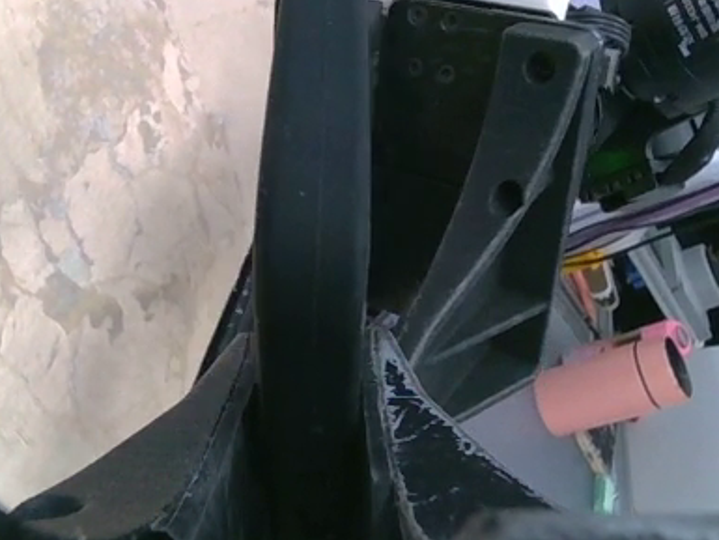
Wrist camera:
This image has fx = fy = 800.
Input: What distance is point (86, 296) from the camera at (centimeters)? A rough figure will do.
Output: ~39 centimeters
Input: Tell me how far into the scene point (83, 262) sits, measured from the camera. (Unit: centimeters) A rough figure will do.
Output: ~39 centimeters
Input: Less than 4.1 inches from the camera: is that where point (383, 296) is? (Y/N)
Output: N
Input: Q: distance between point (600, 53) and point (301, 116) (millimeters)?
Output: ~133 millimeters
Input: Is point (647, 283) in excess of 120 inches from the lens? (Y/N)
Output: N
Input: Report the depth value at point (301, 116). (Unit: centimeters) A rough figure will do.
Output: ~9 centimeters
